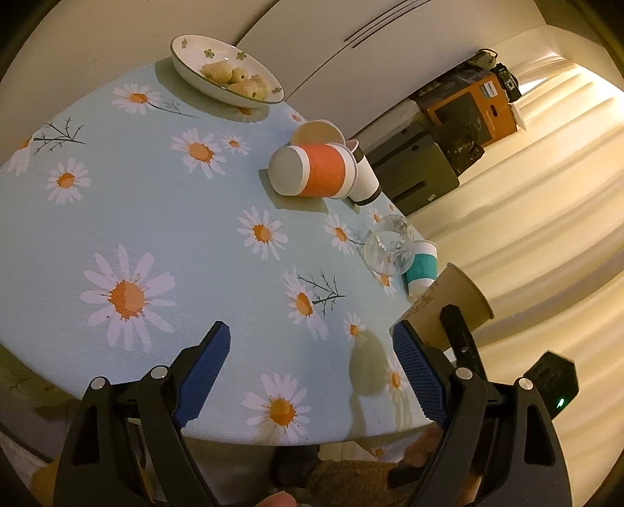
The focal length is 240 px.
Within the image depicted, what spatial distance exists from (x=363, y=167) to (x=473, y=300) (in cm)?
25.6

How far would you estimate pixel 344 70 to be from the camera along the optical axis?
1.129 m

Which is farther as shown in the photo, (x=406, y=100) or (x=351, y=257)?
(x=406, y=100)

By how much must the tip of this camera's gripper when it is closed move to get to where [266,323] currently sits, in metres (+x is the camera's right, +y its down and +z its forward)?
(-0.037, 0.016, 0.054)

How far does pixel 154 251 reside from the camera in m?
0.140

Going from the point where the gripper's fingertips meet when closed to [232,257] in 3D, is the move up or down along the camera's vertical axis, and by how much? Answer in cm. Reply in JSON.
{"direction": "up", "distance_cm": 3.7}

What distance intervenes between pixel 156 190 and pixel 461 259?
4.173 feet

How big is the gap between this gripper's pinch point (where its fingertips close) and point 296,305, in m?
0.088

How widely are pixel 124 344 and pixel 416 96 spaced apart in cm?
174.2

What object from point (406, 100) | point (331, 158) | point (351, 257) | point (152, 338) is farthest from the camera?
point (406, 100)

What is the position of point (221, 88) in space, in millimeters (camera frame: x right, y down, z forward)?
(-109, -204, 218)

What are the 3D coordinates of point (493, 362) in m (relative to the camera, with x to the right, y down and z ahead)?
(0.766, 0.431, 0.739)

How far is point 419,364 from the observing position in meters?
0.085

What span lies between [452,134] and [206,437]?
143.0 centimetres

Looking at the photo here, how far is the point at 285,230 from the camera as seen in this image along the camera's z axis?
0.248 metres

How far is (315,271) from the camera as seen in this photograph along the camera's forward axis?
257mm

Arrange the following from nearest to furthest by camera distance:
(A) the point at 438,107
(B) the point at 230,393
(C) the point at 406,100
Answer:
(B) the point at 230,393 → (A) the point at 438,107 → (C) the point at 406,100

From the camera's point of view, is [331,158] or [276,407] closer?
[276,407]

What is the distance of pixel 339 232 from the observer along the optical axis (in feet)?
1.071

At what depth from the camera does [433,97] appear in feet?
3.485

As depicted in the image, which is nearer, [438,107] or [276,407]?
[276,407]

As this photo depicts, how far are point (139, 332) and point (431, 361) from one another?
15.5 centimetres

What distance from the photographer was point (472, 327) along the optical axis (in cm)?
17.1

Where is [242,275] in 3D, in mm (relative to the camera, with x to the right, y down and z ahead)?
(-57, 12, 188)

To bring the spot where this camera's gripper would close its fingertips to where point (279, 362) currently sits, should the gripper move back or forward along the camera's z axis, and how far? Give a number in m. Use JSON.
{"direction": "forward", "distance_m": 0.047}

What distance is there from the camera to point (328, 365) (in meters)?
0.213

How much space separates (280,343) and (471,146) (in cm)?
136.7
